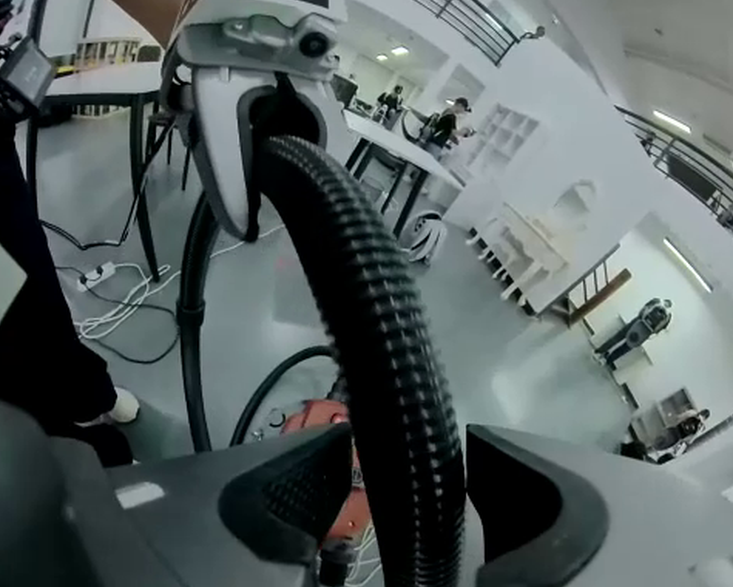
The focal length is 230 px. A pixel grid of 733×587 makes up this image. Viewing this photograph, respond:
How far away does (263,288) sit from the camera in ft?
3.720

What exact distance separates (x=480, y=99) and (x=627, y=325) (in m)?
4.656

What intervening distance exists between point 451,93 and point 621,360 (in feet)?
19.622

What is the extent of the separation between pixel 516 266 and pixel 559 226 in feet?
2.318

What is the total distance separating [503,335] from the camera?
5.787ft

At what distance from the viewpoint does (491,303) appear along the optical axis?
2.069m

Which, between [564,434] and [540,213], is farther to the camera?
[540,213]

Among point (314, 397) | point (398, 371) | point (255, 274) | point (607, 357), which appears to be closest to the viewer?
point (398, 371)

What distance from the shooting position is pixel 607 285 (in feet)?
7.900

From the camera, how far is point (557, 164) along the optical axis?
2080mm

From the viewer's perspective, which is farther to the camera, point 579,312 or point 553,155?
point 579,312

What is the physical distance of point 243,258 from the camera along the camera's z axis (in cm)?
120.3

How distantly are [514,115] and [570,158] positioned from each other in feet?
4.055

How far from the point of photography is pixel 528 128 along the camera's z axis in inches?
94.16

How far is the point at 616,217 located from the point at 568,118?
59.24 inches

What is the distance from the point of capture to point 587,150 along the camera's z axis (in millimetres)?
1756

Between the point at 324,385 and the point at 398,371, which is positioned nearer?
the point at 398,371

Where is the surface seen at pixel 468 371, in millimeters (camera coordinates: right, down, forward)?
(618, 482, 1297)

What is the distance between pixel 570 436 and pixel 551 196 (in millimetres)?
2596

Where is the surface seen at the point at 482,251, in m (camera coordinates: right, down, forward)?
(1.603, -0.619, 2.998)

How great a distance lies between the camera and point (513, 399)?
1277 millimetres

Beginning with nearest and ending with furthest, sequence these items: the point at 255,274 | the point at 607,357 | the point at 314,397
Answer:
the point at 314,397, the point at 255,274, the point at 607,357

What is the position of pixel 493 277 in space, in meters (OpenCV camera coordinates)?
(1.527, -0.214, 2.573)
